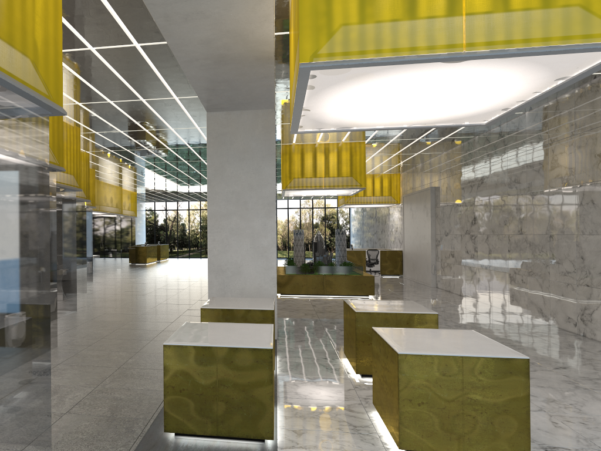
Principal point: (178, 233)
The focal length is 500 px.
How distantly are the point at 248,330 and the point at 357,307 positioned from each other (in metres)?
3.00

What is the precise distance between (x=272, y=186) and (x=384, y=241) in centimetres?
2479

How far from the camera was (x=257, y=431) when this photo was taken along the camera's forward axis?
18.8ft

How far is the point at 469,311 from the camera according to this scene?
15.7 meters

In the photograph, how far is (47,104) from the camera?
5.41 meters

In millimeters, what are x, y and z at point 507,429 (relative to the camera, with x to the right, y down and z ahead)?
(3434, 2053, 5237)

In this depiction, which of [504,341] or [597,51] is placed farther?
[504,341]

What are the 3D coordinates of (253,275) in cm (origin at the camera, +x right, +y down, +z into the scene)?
(176, 98, 1174)

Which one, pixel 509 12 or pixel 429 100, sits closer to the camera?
pixel 509 12

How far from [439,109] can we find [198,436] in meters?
5.41

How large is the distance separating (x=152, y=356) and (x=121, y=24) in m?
6.20

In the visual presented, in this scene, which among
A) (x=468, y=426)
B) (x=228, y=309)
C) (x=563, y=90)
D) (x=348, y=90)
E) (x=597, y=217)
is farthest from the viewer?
(x=563, y=90)

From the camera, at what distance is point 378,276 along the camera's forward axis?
28787mm

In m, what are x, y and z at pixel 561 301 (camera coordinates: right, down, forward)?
(9.69, 1.73, 12.67)

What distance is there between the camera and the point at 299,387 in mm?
7962

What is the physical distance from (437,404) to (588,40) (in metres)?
3.82

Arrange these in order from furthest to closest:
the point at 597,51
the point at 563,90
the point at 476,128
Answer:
the point at 476,128 → the point at 563,90 → the point at 597,51

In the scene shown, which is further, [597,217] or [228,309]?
[597,217]

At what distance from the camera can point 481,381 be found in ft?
17.3

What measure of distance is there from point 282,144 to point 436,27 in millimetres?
14669

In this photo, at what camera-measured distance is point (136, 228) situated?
49.2 meters

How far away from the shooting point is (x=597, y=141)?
11213 mm

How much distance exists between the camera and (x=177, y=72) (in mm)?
10669
